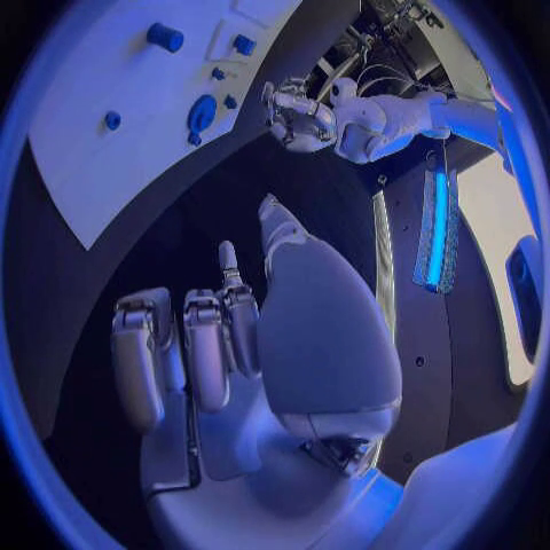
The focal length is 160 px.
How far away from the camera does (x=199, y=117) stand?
0.637ft

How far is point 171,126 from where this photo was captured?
16.5cm

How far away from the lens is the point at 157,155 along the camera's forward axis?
180mm

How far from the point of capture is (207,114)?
20.0 cm

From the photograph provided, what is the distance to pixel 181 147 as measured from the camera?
224mm

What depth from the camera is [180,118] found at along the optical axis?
0.556 ft

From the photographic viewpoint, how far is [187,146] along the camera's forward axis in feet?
0.775

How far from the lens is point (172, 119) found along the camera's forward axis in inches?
6.19
